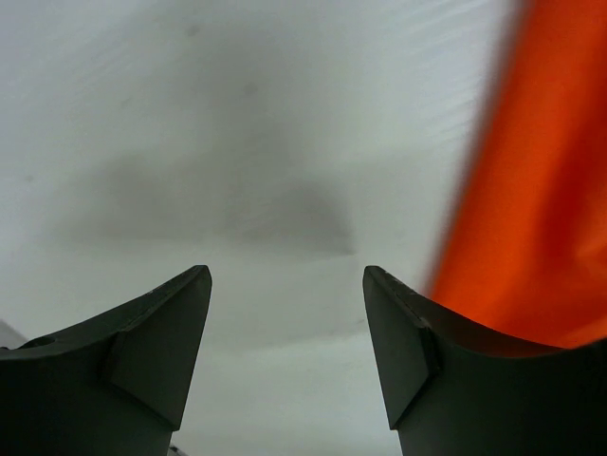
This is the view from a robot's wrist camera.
Input: The spot at pixel (235, 20) is how far from the spot at pixel (195, 205)? Give it in centimetres. Roughly is fine. Reply in plain English.
Output: Taking depth into account, the spot at pixel (195, 205) and the spot at pixel (235, 20) are 7 centimeters apart.
Input: i need the depth for the spot at pixel (235, 20)
Give it in centimetres. Roughly is fine. Reply in plain English.
Output: Seen from the camera, the spot at pixel (235, 20) lies at a depth of 11 centimeters.
Input: Which one is deeper in the image, the spot at pixel (417, 38) or the spot at pixel (408, 332)? Reply in plain English.
Output: Depth comparison of the spot at pixel (408, 332) and the spot at pixel (417, 38): the farther is the spot at pixel (417, 38).
Input: Where along the depth axis is the spot at pixel (244, 119), counting from the camera? Give it in centimetres. Roughly is fine. Reply in plain English.
Output: From the lens, the spot at pixel (244, 119) is about 13 centimeters away.
Input: what is distance between the spot at pixel (40, 384) and the spot at pixel (417, 38)
Give it in centimetres. Roughly is fine. Reply in plain English.
Output: Taking depth into account, the spot at pixel (40, 384) and the spot at pixel (417, 38) are 12 centimeters apart.
